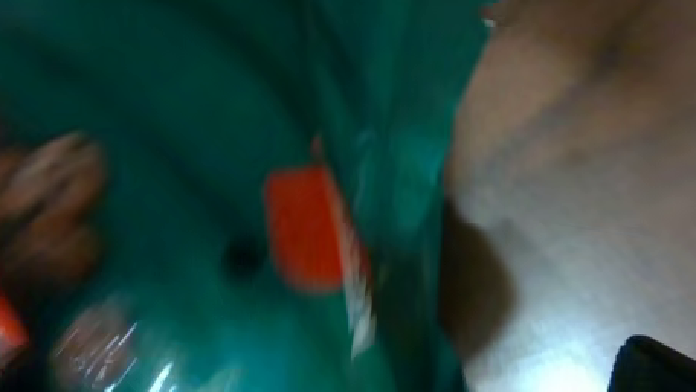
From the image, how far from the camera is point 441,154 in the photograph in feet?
0.425

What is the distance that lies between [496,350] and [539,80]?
0.259 ft

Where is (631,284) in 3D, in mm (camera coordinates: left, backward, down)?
(-74, -130, 23)

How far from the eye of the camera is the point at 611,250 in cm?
12.8

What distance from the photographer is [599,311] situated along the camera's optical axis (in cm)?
13.5

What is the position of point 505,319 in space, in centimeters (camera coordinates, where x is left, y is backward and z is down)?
(-4.6, -14.3, 3.6)

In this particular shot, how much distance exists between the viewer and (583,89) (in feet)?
0.384

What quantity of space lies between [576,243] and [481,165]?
0.106ft

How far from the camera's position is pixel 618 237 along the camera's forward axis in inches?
4.97

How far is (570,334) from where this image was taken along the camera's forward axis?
139 mm

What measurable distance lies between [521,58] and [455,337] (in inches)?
3.23

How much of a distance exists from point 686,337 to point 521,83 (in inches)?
3.19

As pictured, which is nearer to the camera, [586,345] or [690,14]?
[690,14]

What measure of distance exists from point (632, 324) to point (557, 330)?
0.062 feet

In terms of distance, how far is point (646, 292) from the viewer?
129mm

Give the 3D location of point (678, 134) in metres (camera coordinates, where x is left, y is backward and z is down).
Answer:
(-0.077, -0.115, -0.014)

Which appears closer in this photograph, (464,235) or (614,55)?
(614,55)

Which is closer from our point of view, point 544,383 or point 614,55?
point 614,55

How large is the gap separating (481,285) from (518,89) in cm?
5.6

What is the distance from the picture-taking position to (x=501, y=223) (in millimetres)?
133

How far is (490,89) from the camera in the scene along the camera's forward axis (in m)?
0.123
